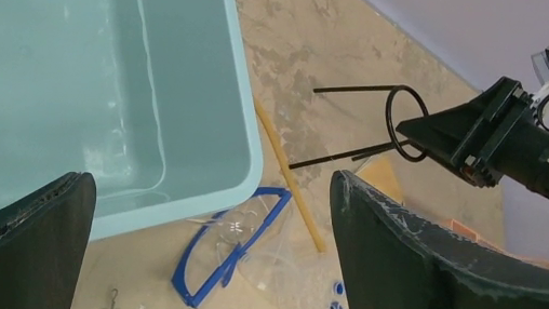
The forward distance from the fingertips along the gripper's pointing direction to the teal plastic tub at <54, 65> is 0.20 metres.
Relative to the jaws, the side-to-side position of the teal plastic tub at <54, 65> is 0.14 metres left.
